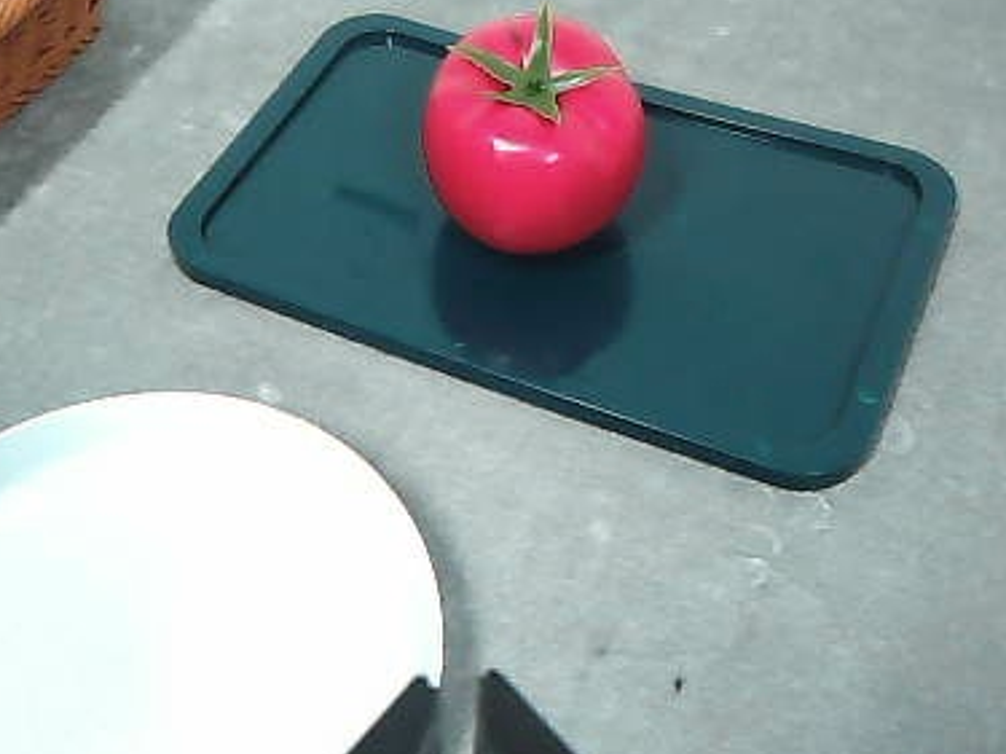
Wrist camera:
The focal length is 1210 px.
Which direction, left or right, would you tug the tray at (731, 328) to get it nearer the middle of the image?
left
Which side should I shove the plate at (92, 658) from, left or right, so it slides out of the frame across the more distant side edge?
left
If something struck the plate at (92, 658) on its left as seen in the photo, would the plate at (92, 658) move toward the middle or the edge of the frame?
the middle
